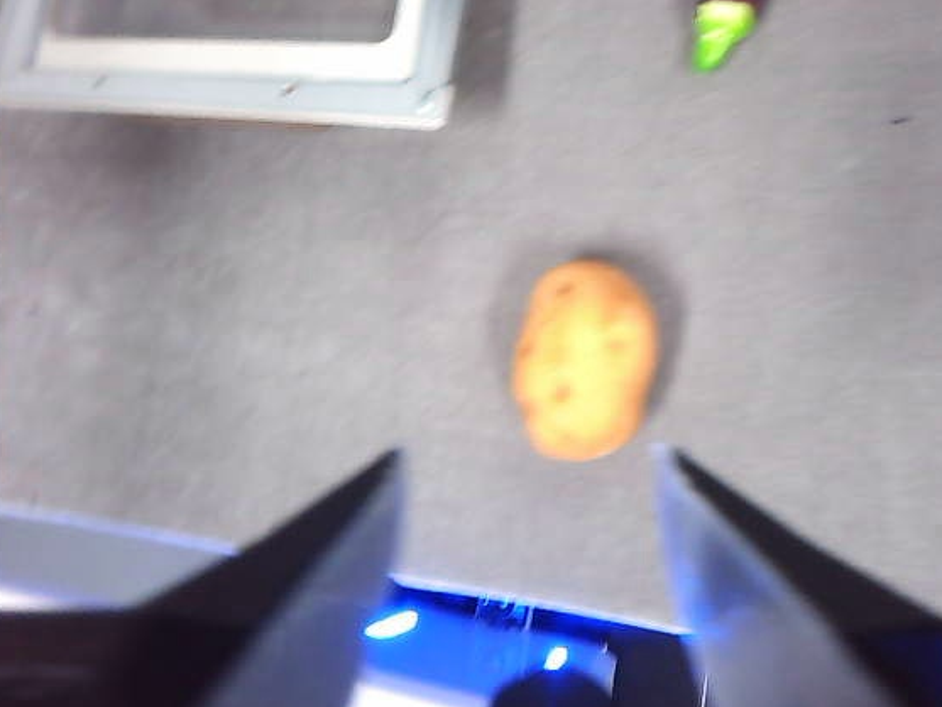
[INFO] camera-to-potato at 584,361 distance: 0.332 m
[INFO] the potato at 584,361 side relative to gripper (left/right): right
